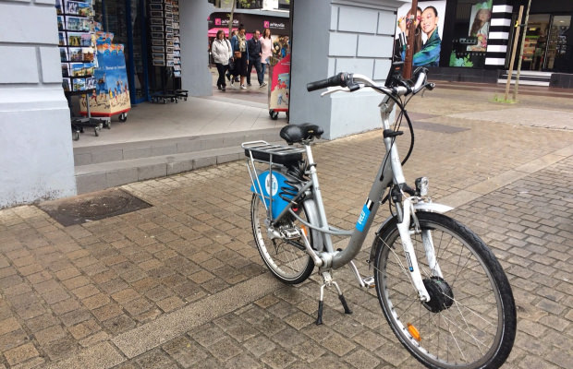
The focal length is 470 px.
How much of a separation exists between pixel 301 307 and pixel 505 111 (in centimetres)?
1197

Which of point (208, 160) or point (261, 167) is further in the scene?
point (208, 160)

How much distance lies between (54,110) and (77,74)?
1.47 metres

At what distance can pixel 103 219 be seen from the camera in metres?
4.77

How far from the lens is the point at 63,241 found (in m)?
4.24

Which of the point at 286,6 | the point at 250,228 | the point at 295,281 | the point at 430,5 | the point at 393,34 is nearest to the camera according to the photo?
the point at 295,281

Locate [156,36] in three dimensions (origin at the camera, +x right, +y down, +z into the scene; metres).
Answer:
(-2.78, -3.18, 10.14)

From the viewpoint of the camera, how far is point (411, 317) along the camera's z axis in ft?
9.80

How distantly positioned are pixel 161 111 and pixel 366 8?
445 centimetres

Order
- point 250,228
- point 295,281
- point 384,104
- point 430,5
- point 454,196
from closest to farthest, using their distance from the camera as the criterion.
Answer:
1. point 384,104
2. point 295,281
3. point 250,228
4. point 454,196
5. point 430,5

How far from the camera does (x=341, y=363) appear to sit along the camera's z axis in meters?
2.71

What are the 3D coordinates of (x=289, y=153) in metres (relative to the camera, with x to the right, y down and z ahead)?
(0.02, -0.21, 3.21)

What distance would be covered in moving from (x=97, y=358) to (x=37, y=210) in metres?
2.82

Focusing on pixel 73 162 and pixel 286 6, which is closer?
pixel 73 162

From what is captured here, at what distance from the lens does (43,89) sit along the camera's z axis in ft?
16.7

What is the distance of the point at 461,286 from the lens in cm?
314

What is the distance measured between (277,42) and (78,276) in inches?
309

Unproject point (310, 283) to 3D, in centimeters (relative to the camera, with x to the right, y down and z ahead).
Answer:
(18, 76, 363)

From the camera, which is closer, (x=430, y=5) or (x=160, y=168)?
(x=160, y=168)

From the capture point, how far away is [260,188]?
3553 millimetres

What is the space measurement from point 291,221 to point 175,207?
7.19ft

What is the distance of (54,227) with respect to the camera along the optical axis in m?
4.55

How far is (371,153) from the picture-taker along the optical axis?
7836 millimetres
